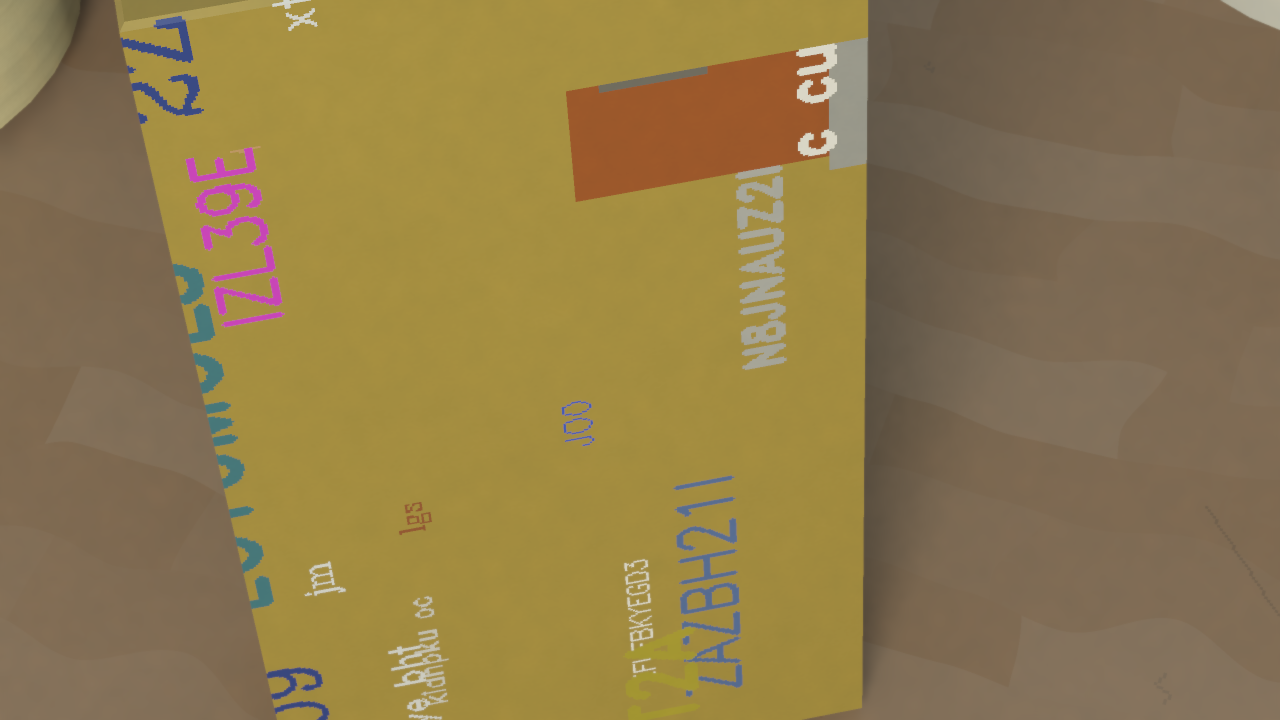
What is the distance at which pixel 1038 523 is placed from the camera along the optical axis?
0.584m

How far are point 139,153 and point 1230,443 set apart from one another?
201 mm

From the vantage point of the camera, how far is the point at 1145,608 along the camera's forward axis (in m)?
0.573

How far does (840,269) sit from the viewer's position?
47.7cm

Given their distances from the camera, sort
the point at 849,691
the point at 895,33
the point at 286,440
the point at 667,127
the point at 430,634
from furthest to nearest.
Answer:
the point at 895,33
the point at 849,691
the point at 430,634
the point at 286,440
the point at 667,127

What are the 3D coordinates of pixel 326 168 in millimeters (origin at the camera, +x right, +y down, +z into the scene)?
(-39, -24, 441)

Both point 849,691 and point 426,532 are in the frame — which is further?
point 849,691

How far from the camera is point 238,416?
1.559 ft

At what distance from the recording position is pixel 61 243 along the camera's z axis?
630mm

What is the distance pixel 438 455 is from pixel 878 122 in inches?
6.84

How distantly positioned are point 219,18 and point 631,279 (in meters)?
0.076

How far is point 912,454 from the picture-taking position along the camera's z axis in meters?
0.594

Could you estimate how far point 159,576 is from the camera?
0.585m

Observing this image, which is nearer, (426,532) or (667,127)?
(667,127)

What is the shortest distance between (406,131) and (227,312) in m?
0.038

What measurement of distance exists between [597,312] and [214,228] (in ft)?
0.183

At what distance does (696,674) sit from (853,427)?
60mm

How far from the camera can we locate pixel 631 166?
0.452 m

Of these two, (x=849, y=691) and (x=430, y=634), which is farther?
(x=849, y=691)

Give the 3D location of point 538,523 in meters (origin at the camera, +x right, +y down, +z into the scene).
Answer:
(-0.014, 0.023, 0.507)

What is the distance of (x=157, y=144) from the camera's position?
1.417ft

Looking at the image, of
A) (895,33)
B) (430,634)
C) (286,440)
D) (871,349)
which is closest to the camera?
(286,440)

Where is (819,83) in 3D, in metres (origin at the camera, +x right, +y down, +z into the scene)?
(0.022, -0.035, 0.447)
